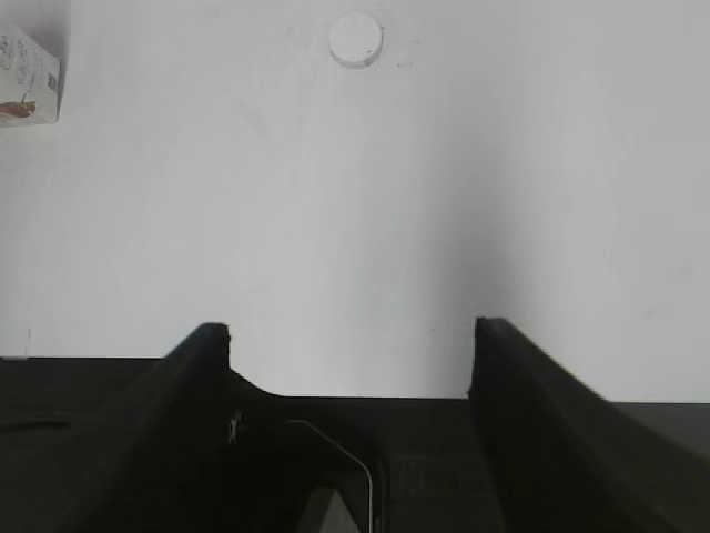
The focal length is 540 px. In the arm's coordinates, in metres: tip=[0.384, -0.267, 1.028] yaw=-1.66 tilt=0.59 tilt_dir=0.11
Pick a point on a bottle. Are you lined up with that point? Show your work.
Bottle: at (27, 79)
Going straight down, the gripper lands at: (393, 339)
Gap right in the picture: about -0.246 m
Gap up in the picture: about 0.178 m
Picture right, in the arm's axes = (cos(yaw), sin(yaw)) = (cos(-1.66), sin(-1.66)) = (-0.089, -0.996)
Picture up, in the arm's axes = (-sin(yaw), cos(yaw)) = (0.996, -0.089)
Move = gap right * picture right + gap up * picture up = -0.246 * (-0.089, -0.996) + 0.178 * (0.996, -0.089) = (0.199, 0.229) m
Goal = tip + move = (0.384, -0.267) + (0.199, 0.229) = (0.583, -0.038) m
Distance to move = sqrt(0.199^2 + 0.229^2) = 0.303 m
Lined up (within 0.02 m)? 0.303 >= 0.02, so no
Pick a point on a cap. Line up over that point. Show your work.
Cap: at (356, 39)
Going straight down, the gripper lands at: (393, 339)
Gap right in the picture: about -0.023 m
Gap up in the picture: about 0.216 m
Picture right, in the arm's axes = (cos(yaw), sin(yaw)) = (cos(-1.66), sin(-1.66)) = (-0.089, -0.996)
Picture up, in the arm's axes = (-sin(yaw), cos(yaw)) = (0.996, -0.089)
Move = gap right * picture right + gap up * picture up = -0.023 * (-0.089, -0.996) + 0.216 * (0.996, -0.089) = (0.217, 0.004) m
Goal = tip + move = (0.384, -0.267) + (0.217, 0.004) = (0.601, -0.263) m
Distance to move = sqrt(0.217^2 + 0.004^2) = 0.217 m
Lined up before the move (within 0.02 m)? 0.217 >= 0.02, so no
